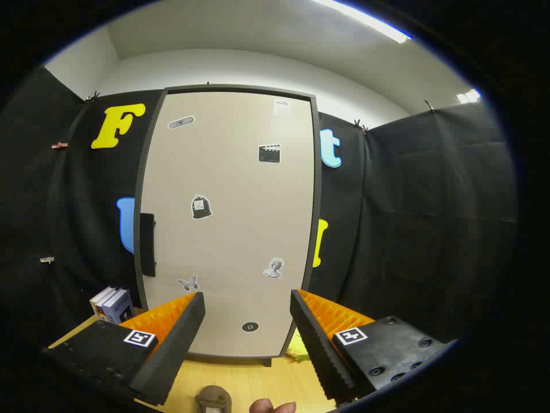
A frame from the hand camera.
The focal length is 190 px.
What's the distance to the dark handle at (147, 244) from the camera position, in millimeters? about 311 mm
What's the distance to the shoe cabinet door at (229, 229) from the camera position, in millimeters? about 351 mm
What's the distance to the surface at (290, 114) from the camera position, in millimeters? about 375 mm
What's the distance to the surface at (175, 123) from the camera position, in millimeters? about 330 mm
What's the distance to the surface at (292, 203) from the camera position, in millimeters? about 374 mm
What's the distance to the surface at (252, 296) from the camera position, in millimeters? about 361 mm
